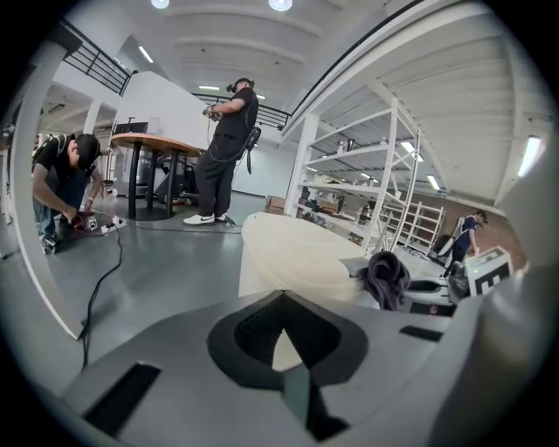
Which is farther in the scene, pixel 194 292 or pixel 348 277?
pixel 194 292

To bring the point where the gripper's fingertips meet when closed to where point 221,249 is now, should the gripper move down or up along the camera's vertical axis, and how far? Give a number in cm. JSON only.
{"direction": "down", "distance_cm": 12.8}

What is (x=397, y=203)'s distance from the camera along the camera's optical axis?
1.17 meters

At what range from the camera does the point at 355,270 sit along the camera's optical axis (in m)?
0.14

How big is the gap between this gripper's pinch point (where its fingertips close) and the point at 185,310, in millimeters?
526

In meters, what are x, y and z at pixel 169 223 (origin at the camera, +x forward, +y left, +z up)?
(1.027, 1.039, 0.002)

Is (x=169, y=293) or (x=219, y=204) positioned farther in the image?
(x=219, y=204)

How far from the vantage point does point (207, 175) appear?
111.0 centimetres

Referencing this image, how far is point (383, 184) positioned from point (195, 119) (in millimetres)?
4210

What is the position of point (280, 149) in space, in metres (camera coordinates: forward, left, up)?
(5.291, -0.014, 3.247)

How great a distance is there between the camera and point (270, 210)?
2.75 meters

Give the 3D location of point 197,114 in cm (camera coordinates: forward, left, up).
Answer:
(249.5, 214.7, 285.0)

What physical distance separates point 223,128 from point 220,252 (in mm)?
1120

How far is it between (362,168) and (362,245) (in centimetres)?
135.9

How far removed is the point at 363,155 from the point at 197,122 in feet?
12.56

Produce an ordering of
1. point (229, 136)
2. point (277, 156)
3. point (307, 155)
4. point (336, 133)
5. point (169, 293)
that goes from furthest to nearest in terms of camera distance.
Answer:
1. point (277, 156)
2. point (307, 155)
3. point (336, 133)
4. point (229, 136)
5. point (169, 293)

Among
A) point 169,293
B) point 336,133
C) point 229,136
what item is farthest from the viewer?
point 336,133

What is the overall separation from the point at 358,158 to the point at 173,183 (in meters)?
2.15

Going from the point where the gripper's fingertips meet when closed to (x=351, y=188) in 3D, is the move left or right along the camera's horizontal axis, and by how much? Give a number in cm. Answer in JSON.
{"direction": "right", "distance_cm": 75.6}

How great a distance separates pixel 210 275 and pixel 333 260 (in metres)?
0.66

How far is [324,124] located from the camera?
109.66 inches

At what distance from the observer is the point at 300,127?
3064 mm

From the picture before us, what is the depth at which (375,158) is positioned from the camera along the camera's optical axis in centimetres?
121.0

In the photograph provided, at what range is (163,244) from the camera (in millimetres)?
716

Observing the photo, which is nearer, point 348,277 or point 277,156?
point 348,277

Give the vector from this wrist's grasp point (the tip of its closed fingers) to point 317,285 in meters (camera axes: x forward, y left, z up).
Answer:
(0.019, -0.031, -0.011)

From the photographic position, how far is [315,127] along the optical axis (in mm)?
2415
